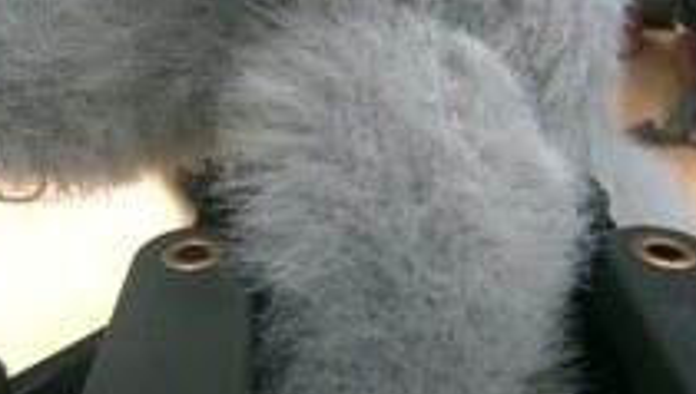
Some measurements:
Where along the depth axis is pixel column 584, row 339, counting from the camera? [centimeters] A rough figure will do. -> Its depth is about 8 centimeters.
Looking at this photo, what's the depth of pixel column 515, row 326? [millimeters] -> Roughly 75 millimeters from the viewpoint.
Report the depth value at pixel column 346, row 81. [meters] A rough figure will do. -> I'd say 0.07 meters.
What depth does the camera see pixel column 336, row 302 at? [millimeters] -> Pixel column 336, row 302 sits about 74 millimeters away.
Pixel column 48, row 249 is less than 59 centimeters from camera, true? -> yes
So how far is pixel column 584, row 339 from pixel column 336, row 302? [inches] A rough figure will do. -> Around 1 inch.
